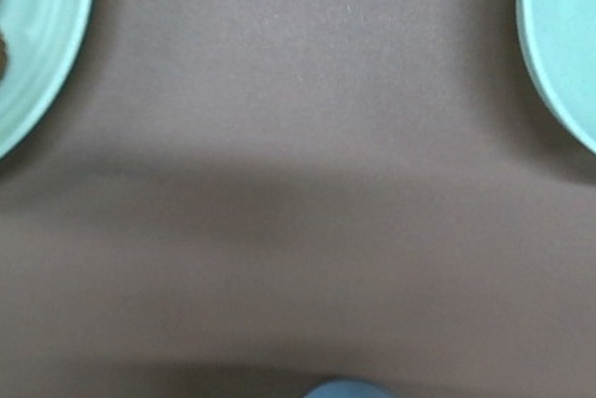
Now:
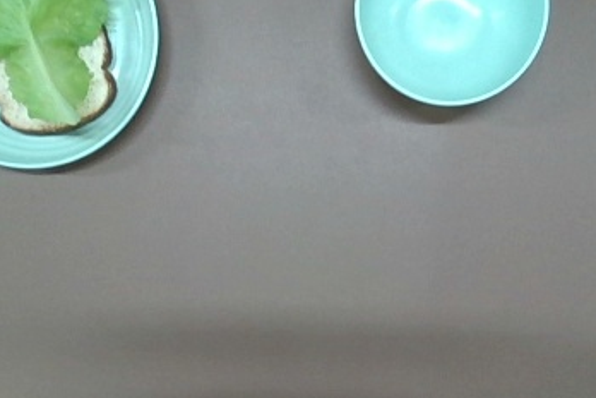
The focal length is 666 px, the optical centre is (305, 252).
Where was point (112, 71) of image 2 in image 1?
out of view
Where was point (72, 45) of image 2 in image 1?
out of view
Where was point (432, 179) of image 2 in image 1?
[578, 281]
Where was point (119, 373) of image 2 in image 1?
out of view
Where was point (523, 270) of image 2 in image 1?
out of view
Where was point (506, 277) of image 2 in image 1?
out of view
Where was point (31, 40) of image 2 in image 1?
out of view
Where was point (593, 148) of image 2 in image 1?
out of view
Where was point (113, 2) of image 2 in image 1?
out of view
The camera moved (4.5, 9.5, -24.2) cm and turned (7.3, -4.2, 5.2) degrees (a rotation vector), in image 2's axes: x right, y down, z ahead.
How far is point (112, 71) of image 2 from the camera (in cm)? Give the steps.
Match in image 1: out of view, so can't triangulate
Depth by eye ≈ 51.2 cm
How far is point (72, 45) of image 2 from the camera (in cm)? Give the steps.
Match in image 1: out of view, so can't triangulate
Depth by eye ≈ 49.3 cm
